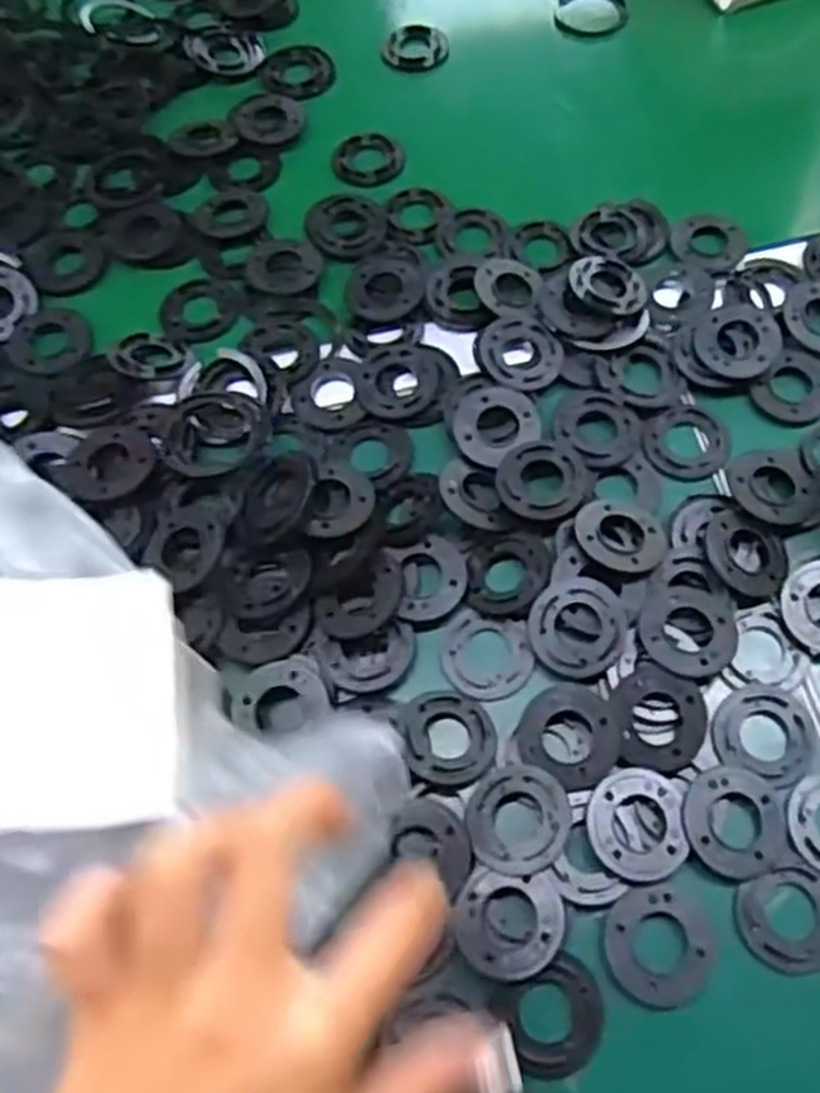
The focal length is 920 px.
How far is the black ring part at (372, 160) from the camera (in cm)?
58.0
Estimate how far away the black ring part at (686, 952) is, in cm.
37.1
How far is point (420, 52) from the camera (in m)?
0.631
